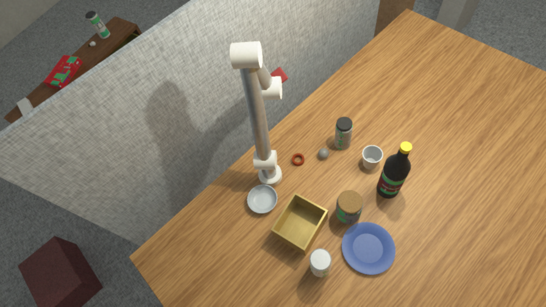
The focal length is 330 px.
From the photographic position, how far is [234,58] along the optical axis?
0.832 meters

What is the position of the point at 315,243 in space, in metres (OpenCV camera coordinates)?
(0.145, 0.304, 1.105)

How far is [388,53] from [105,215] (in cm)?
133.8

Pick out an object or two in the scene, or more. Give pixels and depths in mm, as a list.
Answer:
- jar (348,206): 1033 mm
- ball (323,153): 1222 mm
- can (320,262): 957 mm

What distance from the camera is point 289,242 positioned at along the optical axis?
3.431 ft

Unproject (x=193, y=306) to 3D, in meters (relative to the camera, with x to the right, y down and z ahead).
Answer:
(-0.257, 0.493, 1.060)

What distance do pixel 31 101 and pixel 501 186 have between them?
198.4 centimetres

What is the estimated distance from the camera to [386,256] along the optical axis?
3.436 ft

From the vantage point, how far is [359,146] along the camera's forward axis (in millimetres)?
1260

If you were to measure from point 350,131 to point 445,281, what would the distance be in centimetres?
55.3

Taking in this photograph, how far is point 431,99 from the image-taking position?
1320 millimetres

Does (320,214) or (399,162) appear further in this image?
(320,214)

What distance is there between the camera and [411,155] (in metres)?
1.214

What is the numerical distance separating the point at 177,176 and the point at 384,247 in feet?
2.755

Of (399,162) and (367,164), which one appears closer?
(399,162)

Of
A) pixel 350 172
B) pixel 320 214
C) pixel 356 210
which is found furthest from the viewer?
pixel 350 172

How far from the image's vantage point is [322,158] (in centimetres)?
123.7

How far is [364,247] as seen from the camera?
3.527ft
